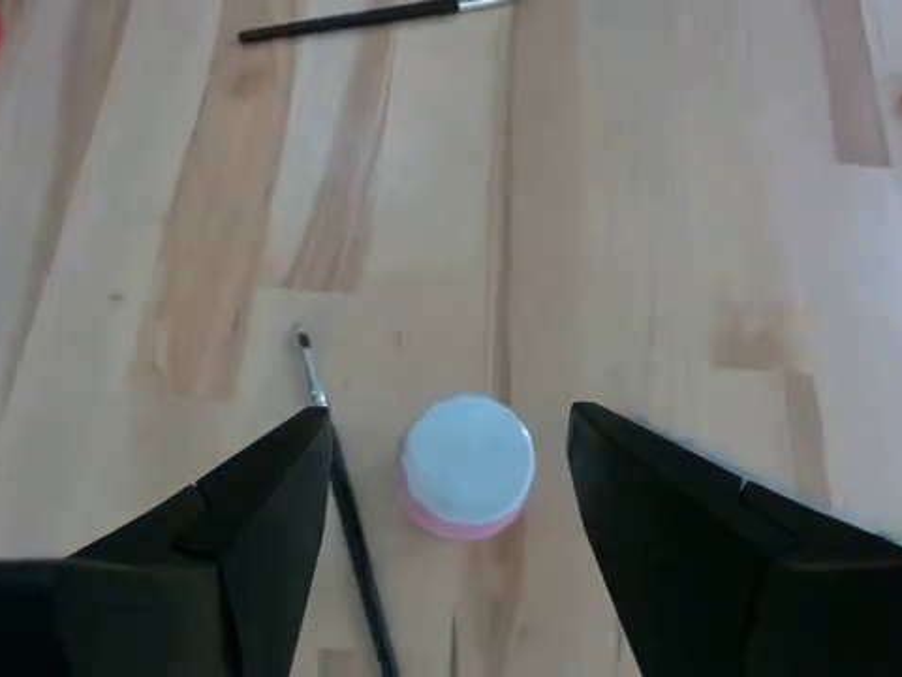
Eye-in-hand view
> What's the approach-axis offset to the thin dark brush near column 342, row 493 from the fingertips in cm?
9.0
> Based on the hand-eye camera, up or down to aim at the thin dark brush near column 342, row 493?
down
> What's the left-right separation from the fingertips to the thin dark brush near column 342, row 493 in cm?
3.3 left
